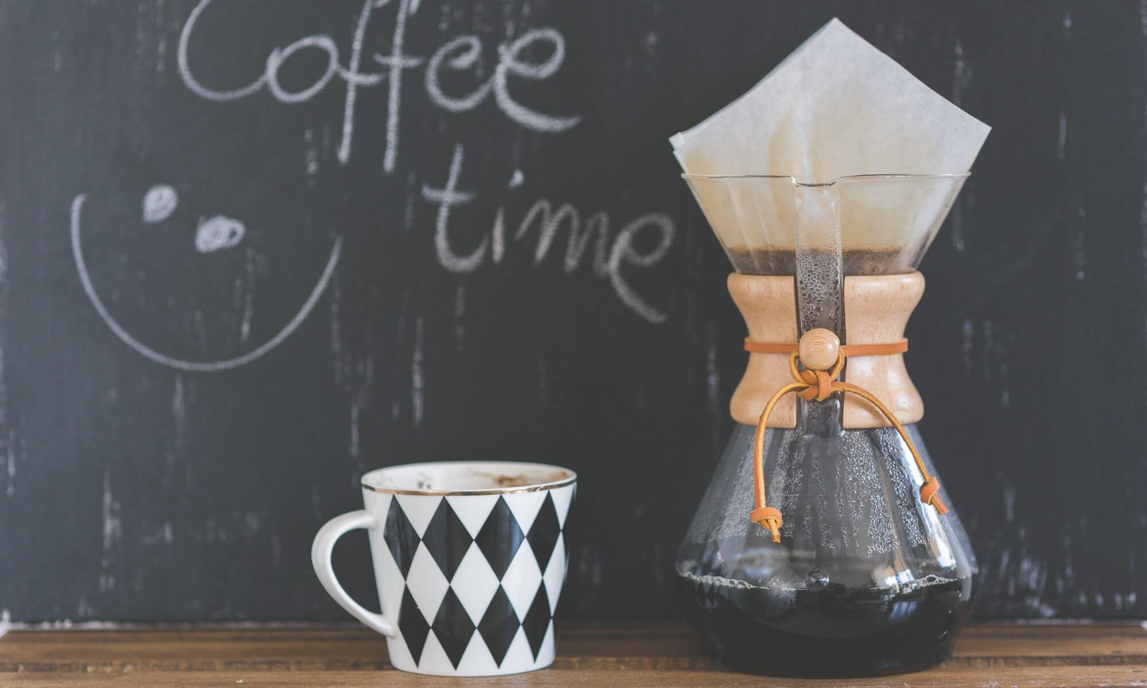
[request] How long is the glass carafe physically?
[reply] 0.218 metres
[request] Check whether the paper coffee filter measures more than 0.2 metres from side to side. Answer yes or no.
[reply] No
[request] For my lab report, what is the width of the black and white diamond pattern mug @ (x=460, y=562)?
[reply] 0.099 metres
